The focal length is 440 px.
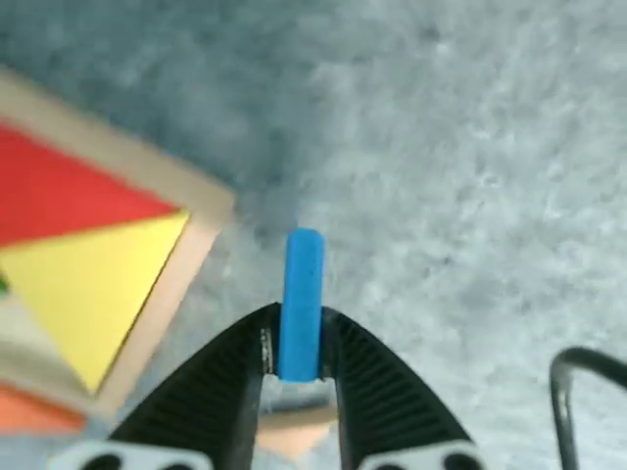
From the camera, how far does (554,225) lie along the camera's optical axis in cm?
13.6

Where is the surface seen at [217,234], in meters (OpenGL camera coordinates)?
(-0.035, 0.000, -0.144)

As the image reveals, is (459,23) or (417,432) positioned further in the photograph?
(459,23)

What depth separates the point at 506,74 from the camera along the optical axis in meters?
0.12

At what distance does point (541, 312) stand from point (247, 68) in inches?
4.91

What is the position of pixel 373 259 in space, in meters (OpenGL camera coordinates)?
(0.016, -0.008, -0.146)

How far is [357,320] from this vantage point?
0.16m

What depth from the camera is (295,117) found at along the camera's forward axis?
12.3 cm

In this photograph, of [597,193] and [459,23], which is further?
[597,193]

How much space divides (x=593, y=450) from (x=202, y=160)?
0.20 m

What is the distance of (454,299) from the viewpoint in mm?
153

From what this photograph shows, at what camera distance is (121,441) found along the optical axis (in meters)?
0.07

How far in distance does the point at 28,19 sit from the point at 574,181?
6.10 inches

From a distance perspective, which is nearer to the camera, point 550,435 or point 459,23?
point 459,23

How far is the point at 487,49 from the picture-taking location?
112 millimetres

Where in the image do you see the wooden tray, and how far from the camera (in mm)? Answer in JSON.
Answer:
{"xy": [181, 269], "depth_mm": 143}

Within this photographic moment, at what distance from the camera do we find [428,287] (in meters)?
0.15

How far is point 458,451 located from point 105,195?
0.11 meters
